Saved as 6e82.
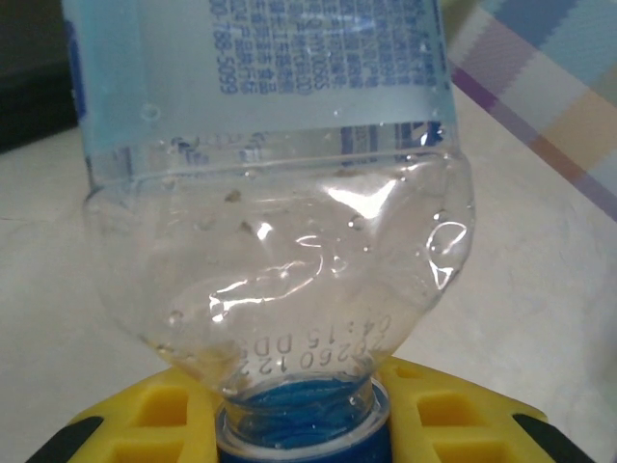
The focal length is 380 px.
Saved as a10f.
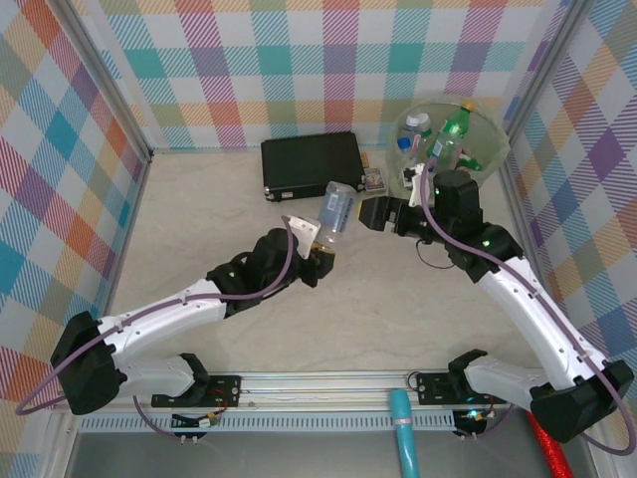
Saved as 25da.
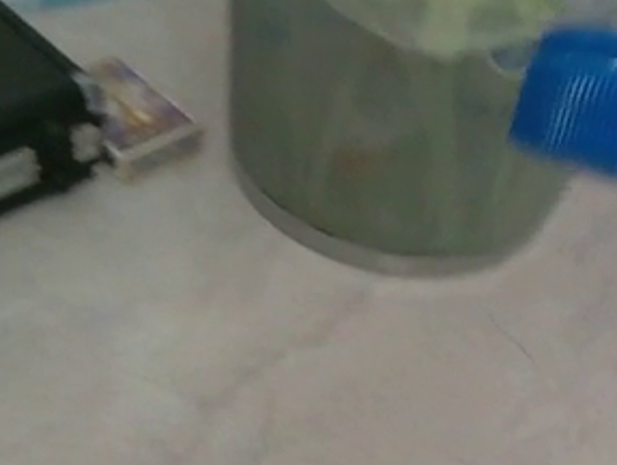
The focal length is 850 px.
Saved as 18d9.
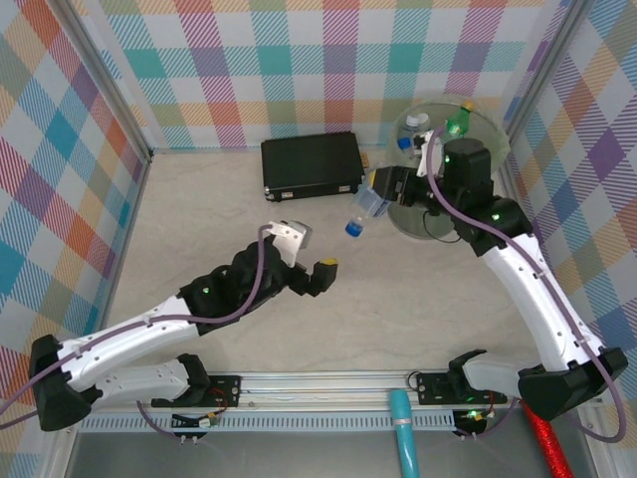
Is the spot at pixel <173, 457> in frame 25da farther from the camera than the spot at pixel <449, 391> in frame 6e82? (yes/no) Yes
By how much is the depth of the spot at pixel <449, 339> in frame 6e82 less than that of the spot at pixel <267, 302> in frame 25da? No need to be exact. 12 centimetres
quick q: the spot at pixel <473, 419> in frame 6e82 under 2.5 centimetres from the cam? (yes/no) No
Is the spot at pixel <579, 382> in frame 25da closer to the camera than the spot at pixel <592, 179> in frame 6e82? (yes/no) Yes
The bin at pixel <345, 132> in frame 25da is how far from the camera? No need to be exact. Approx. 42 centimetres
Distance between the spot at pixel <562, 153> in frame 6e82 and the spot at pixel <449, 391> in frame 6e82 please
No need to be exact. Approx. 65 centimetres
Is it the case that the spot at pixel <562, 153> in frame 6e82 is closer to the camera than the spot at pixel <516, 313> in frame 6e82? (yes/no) No
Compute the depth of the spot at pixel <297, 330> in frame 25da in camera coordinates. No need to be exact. Approx. 44 centimetres
